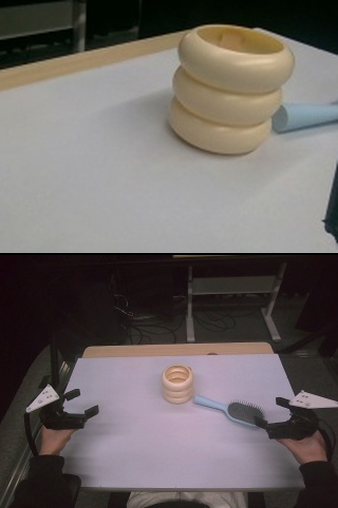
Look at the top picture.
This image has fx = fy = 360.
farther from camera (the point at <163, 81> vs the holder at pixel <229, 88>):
The point at <163, 81>.
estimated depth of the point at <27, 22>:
168.8 cm.
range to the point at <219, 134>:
33.2 cm.
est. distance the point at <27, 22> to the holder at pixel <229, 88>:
163.5 cm.
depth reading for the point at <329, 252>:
27.2 cm.
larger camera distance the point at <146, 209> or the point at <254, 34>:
The point at <254, 34>.
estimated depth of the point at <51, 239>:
23.3 cm.
